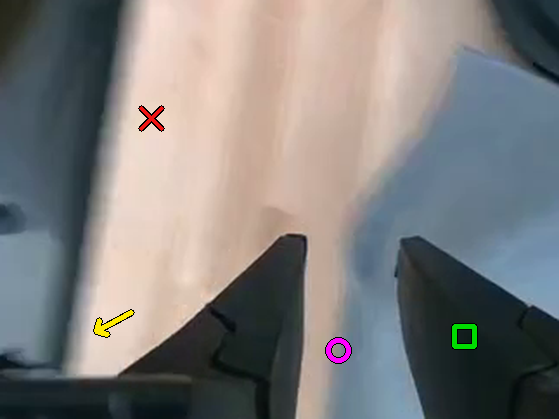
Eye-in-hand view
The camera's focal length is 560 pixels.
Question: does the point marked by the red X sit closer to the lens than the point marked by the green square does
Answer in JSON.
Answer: {"value": false}

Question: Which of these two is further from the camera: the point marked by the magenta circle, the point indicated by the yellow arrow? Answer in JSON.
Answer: {"value": "point indicated by the yellow arrow"}

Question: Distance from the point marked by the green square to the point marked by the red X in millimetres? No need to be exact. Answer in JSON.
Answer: {"value_mm": 272}

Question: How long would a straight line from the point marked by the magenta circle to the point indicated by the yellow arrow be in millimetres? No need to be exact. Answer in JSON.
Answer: {"value_mm": 150}

